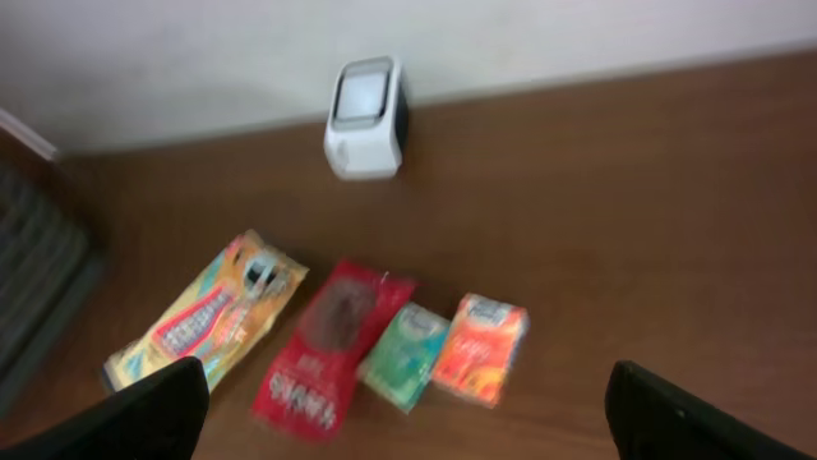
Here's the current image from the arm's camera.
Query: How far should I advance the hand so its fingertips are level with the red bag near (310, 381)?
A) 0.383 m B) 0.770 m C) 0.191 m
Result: C) 0.191 m
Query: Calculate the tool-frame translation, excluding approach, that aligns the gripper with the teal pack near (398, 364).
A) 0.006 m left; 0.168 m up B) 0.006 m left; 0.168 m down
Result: B) 0.006 m left; 0.168 m down
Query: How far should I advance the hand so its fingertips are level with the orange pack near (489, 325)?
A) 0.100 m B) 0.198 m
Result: B) 0.198 m
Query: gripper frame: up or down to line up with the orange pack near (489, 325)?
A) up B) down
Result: B) down
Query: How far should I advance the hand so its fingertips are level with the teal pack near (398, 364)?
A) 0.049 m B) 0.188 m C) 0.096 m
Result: B) 0.188 m
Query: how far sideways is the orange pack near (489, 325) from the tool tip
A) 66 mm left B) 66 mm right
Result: B) 66 mm right
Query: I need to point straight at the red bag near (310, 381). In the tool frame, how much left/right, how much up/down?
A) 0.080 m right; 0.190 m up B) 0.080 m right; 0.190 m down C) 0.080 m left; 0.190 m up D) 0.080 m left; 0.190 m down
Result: D) 0.080 m left; 0.190 m down
